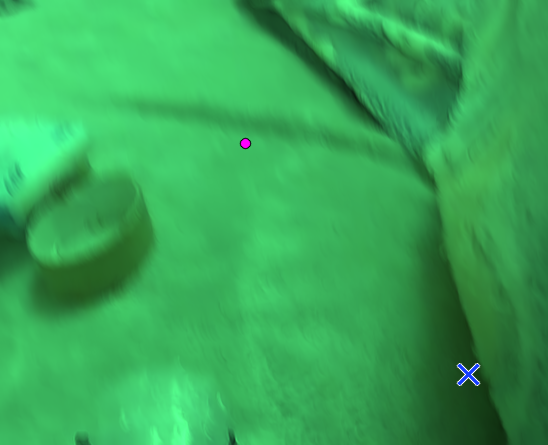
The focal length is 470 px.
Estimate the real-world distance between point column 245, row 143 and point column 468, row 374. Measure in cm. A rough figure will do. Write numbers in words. sixteen centimetres
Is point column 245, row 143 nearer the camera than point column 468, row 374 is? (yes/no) no
